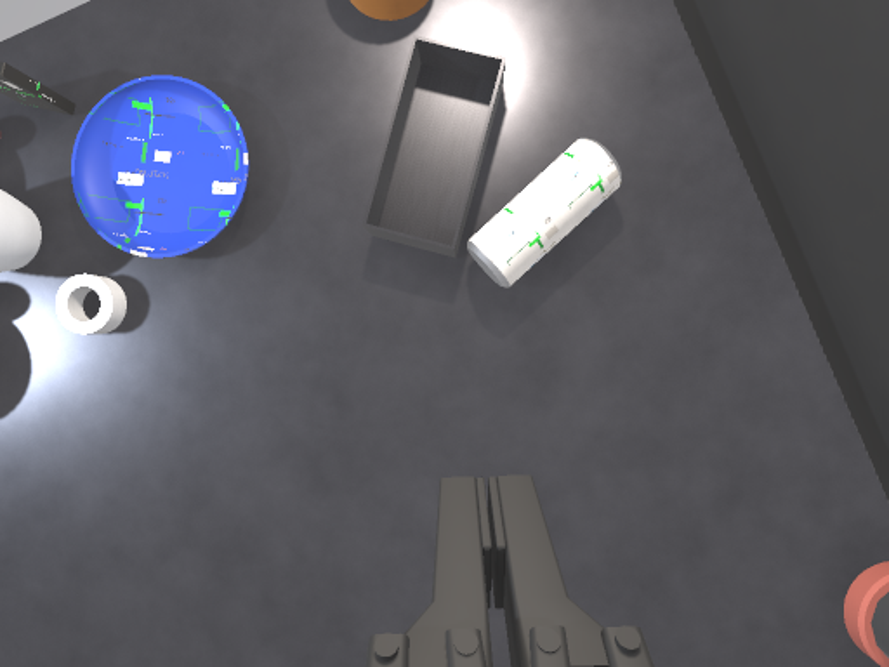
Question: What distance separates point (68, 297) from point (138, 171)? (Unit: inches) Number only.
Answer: 5

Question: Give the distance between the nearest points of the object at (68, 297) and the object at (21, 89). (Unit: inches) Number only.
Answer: 6

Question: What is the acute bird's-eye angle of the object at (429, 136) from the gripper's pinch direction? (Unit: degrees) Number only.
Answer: 73

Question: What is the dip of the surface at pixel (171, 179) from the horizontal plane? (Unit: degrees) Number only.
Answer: 0

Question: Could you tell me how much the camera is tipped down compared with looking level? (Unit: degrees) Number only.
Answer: 87

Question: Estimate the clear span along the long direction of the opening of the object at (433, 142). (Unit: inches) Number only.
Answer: 6

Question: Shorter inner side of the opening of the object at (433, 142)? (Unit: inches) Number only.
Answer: 3

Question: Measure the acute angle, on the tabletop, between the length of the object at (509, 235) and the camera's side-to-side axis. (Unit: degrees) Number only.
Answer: 42

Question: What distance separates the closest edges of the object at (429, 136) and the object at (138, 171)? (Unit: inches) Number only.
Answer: 5

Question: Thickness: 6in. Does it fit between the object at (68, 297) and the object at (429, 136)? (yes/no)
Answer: Yes

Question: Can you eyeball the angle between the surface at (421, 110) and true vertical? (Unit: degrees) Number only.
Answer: 90

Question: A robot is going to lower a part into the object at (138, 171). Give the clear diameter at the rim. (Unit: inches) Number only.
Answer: 6

